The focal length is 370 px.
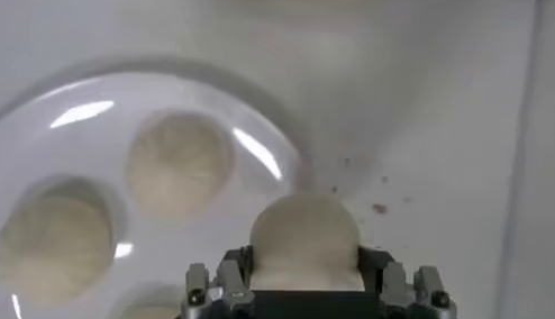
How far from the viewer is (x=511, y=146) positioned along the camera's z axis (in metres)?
0.41

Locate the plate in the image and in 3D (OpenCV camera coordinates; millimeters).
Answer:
[60, 112], at (-182, -39, 312)

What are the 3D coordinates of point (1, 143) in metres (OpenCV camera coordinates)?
(-0.222, -0.013, 0.301)

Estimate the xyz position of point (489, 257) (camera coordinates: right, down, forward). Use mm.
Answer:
(237, 110, 399)

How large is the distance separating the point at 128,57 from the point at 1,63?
0.10 metres

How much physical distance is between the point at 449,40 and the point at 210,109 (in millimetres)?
281

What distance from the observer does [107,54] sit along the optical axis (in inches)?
13.54

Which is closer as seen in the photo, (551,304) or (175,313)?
(175,313)

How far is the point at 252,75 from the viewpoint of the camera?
0.37m

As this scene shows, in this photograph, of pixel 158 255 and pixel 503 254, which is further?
pixel 503 254

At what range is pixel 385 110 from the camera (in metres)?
0.39

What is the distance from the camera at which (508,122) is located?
414mm

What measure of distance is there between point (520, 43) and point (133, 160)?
0.45 meters

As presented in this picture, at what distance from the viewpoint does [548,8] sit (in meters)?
0.41

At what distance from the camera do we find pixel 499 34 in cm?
42.1

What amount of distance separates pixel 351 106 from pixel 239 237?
6.94 inches

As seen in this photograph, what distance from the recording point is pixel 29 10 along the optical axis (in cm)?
33.4

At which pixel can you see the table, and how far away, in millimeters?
(381,208), 386 millimeters

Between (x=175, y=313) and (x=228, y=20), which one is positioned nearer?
(x=175, y=313)
